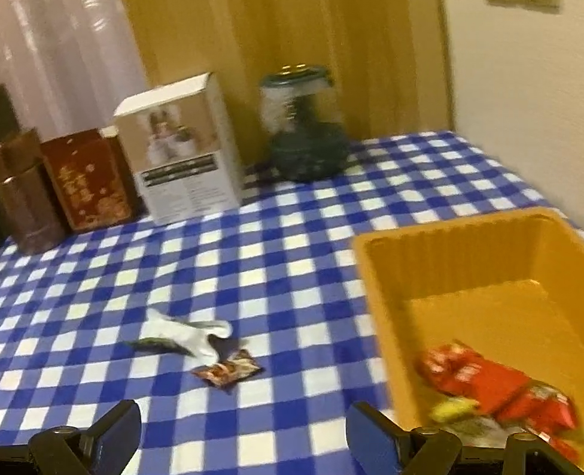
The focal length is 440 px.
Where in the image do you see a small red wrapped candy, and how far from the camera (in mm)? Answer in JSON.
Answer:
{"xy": [227, 369], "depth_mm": 360}

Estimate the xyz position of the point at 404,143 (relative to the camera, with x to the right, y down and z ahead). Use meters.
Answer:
(0.196, -0.166, 0.753)

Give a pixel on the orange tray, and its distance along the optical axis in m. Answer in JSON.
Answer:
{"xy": [514, 318], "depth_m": 0.368}

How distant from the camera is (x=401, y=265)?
40.3cm

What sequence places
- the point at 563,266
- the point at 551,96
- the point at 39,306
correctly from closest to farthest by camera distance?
1. the point at 563,266
2. the point at 551,96
3. the point at 39,306

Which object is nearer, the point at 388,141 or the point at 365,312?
the point at 365,312

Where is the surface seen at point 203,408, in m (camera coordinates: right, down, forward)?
(-0.072, 0.139, 0.344)

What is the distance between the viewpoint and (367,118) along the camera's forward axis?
30.03 inches

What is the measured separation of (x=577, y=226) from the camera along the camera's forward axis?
0.468 metres

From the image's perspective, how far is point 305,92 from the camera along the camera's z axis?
0.611m

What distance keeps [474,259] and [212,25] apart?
520 millimetres

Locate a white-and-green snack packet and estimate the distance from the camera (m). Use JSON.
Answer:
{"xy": [191, 333], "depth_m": 0.397}

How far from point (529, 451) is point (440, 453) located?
2.0 cm

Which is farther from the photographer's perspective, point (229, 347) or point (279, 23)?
point (279, 23)

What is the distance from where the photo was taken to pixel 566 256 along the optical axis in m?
0.357

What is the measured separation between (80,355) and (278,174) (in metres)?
0.422

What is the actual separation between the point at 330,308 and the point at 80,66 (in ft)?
4.683

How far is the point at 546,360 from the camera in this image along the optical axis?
32.0 cm

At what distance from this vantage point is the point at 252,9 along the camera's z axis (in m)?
0.645

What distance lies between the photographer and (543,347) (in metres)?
0.331
